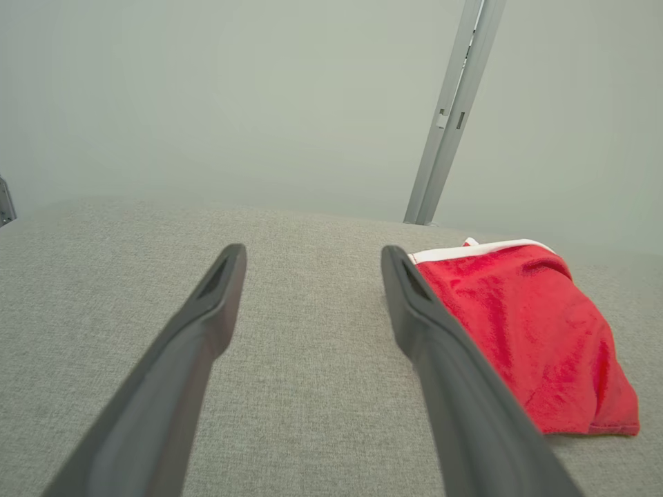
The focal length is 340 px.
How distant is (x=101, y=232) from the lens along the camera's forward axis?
13.98 inches

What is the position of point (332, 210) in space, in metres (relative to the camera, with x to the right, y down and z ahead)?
(0.002, -0.091, 0.808)

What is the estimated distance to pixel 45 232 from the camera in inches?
13.45

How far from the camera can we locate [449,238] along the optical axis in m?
0.480

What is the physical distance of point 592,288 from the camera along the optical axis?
41.6 centimetres

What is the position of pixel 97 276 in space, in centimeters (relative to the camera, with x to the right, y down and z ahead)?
(-21.5, 2.6, 28.8)

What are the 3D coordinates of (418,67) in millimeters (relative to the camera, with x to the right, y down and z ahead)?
(172, -357, 663)

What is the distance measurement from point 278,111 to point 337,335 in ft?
1.824

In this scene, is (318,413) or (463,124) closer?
(318,413)

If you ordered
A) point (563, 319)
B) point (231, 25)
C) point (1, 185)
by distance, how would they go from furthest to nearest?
point (1, 185) > point (231, 25) > point (563, 319)

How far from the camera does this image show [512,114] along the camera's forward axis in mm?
733

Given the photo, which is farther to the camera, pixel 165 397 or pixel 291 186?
pixel 291 186

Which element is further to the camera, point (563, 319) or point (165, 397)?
point (563, 319)

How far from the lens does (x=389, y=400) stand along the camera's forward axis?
237 mm

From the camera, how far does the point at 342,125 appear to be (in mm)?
710

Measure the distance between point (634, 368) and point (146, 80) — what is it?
84.1 centimetres

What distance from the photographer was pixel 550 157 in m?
0.785

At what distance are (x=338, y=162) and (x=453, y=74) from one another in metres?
0.286

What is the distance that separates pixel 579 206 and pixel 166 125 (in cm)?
98.2

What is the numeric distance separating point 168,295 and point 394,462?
0.699 feet

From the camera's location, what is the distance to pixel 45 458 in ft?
0.545

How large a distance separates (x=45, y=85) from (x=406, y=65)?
0.744m

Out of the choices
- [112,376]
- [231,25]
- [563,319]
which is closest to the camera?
[112,376]
